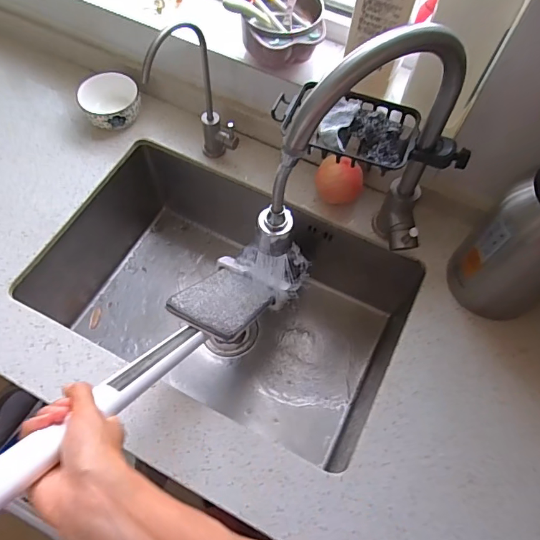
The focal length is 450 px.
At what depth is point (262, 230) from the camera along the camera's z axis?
1.776 feet

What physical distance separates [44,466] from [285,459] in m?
0.323

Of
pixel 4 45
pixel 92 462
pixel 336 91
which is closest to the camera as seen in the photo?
pixel 92 462

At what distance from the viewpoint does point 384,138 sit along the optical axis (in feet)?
1.867

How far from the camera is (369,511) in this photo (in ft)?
1.773

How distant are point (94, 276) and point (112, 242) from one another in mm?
74

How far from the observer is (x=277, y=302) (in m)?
0.692

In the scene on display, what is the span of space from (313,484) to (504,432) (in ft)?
0.846

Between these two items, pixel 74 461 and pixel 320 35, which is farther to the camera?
pixel 320 35

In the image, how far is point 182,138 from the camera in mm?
810

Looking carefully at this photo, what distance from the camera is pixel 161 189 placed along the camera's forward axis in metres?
0.944

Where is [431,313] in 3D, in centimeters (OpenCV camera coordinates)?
(23.7, 6.4, 66.1)

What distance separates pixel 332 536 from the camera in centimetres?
52.4

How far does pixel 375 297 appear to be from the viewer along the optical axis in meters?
0.875

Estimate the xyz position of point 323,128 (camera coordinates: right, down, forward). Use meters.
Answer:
(0.070, -0.185, 0.589)

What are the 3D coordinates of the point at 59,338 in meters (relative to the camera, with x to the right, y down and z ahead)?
(-0.293, 0.095, 0.625)

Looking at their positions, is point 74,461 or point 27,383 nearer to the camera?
point 74,461

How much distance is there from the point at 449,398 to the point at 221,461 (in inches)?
12.30

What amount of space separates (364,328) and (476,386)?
0.901 ft

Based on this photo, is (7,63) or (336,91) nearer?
(336,91)

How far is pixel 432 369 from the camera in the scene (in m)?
0.624

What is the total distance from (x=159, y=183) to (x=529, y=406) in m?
0.754

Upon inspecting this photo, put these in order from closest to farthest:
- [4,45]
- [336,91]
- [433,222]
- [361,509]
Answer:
[336,91] < [361,509] < [433,222] < [4,45]
